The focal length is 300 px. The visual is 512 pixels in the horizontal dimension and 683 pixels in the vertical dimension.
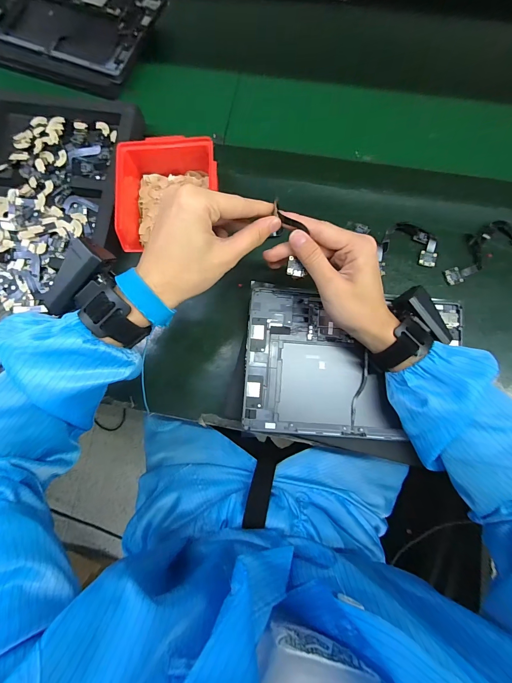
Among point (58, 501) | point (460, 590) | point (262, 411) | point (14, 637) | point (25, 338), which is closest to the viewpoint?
point (14, 637)

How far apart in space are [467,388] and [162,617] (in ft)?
0.999

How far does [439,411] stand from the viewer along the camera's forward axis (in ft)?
0.916

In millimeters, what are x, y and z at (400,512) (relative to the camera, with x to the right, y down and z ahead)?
(386, 457, 800)

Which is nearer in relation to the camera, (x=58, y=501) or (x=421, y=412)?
(x=421, y=412)

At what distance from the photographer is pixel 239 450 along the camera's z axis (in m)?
0.511

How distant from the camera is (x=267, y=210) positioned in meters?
0.282

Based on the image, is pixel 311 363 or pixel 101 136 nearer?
pixel 311 363

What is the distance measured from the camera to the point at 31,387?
9.00 inches

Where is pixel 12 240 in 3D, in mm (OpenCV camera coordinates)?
(-331, -137, 406)

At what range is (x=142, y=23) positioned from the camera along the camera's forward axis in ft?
1.489

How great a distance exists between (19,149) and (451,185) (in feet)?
1.940

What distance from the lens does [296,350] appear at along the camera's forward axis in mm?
355

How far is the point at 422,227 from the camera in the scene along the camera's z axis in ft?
1.320

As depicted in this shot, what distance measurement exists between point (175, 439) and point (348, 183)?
0.493 m

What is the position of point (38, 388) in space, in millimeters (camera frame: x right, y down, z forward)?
(-167, 36, 231)

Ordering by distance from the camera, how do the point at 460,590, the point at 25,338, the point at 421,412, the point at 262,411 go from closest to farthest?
the point at 25,338 < the point at 421,412 < the point at 262,411 < the point at 460,590

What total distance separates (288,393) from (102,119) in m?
0.466

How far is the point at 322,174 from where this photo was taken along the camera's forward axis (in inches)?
16.51

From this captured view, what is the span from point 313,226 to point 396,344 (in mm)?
142

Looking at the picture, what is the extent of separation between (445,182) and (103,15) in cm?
57.4

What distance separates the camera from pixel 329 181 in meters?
0.421
